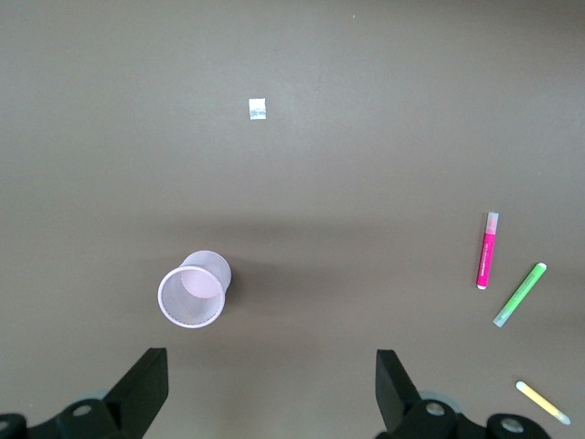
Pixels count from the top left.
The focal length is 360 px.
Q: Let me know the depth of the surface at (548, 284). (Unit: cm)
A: 61.6 centimetres
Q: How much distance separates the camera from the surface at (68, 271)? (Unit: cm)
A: 56.9 centimetres
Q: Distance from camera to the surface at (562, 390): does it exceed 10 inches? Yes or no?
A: yes
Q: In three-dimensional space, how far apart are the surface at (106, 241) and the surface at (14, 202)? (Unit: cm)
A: 14.9 centimetres
